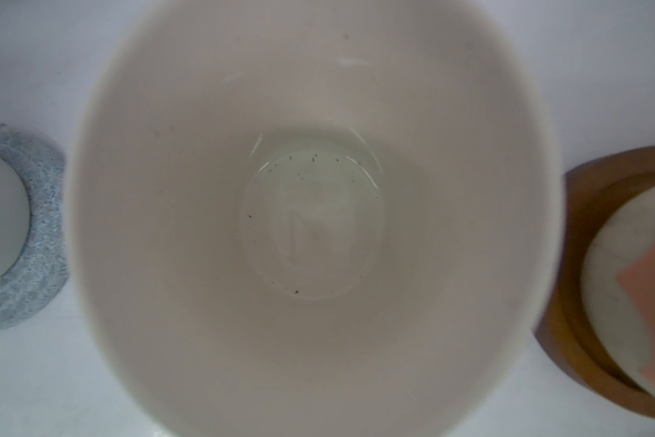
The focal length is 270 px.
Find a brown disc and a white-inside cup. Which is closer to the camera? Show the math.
Brown disc: at (609, 180), depth ≈ 11.7 cm
White-inside cup: at (316, 380), depth ≈ 6.6 cm
Depths: 6.6 < 11.7
Answer: white-inside cup
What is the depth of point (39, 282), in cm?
13.8
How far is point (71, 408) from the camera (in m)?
0.14
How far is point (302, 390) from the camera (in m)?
0.06
